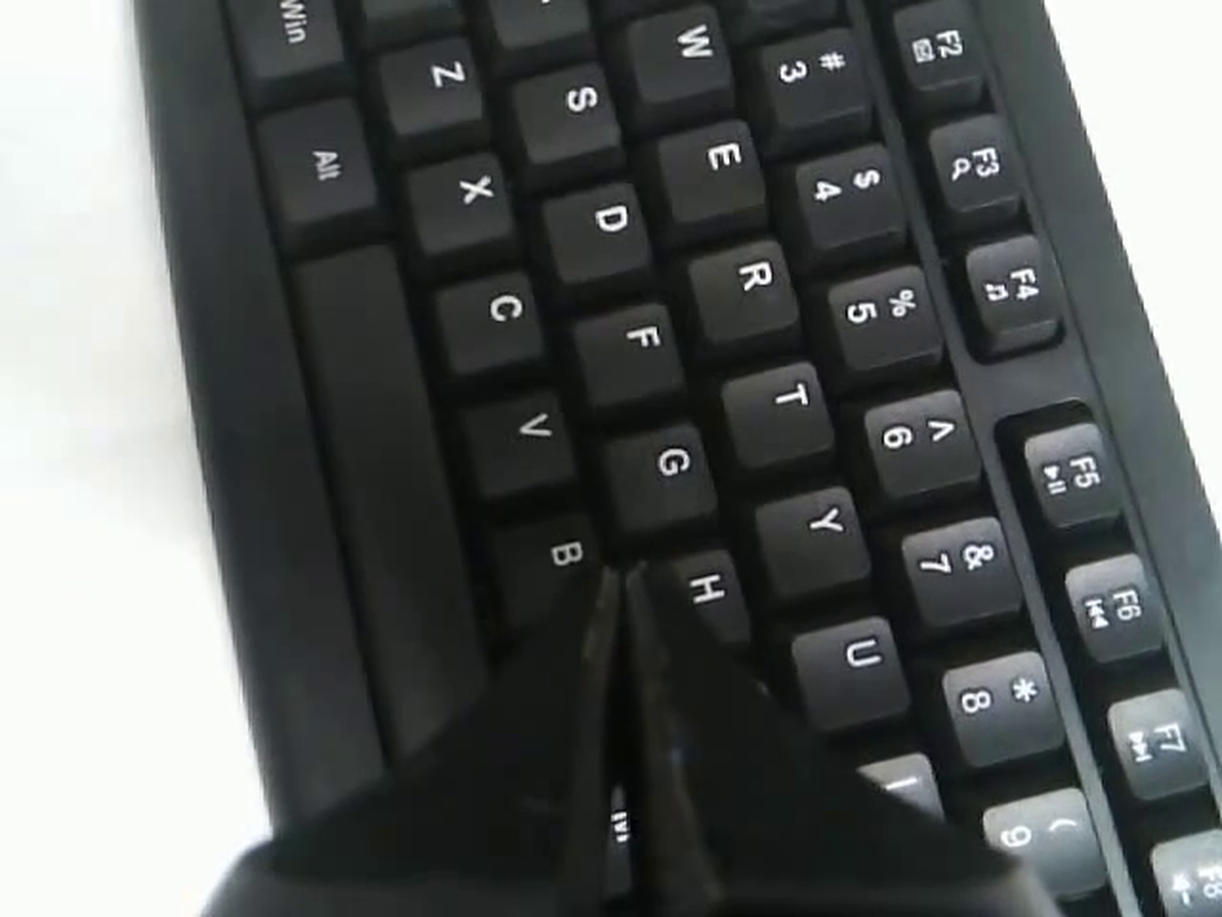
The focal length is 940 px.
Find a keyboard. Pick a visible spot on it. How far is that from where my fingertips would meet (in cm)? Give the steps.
Where the fingertips would meet: at (621, 684), depth: about 12.0 cm
Keyboard: at (745, 295), depth: about 13.9 cm
Forward = object depth - fingertip depth = 13.9 - 12.0 = 1.9 cm
Right of the fingertips: about 1.9 cm
Down from the fingertips: about -5.2 cm
Distance = sqrt(forward^2 + right^2 + down^2) = sqrt(1.9^2 + 1.9^2 + (-5.2)^2) = 5.9 cm
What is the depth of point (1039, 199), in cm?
14.2
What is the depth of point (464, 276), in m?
0.143
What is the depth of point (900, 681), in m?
0.132
